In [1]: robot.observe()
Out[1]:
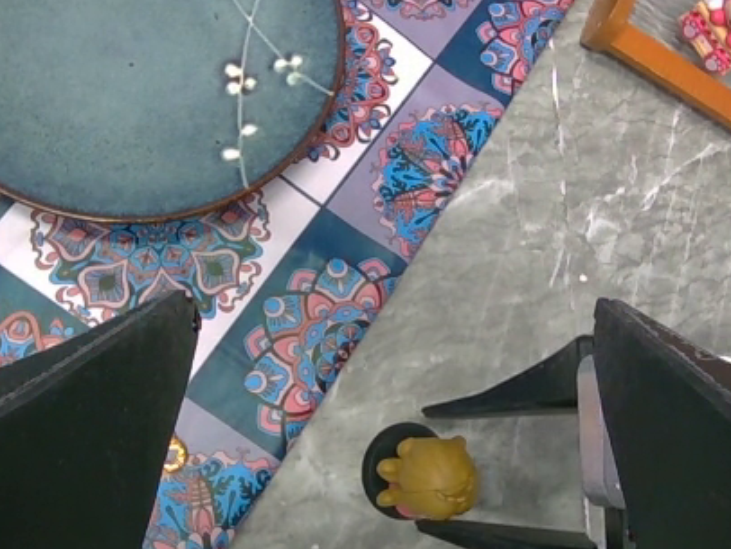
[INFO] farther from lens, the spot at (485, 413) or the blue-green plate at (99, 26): blue-green plate at (99, 26)
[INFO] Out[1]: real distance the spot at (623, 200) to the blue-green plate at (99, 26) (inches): 12.4
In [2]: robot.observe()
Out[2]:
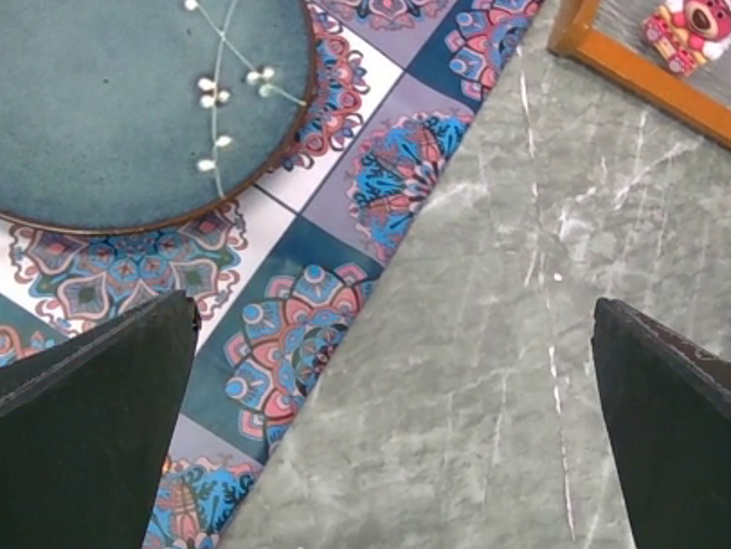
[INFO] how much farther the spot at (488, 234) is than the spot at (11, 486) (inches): 12.9
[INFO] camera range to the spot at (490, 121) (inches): 17.1
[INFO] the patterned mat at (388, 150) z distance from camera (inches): 16.1
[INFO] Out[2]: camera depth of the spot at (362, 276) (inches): 15.0
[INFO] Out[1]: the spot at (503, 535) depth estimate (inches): 11.3
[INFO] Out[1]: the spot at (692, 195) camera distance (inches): 17.5
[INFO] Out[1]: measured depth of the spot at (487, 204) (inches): 16.0
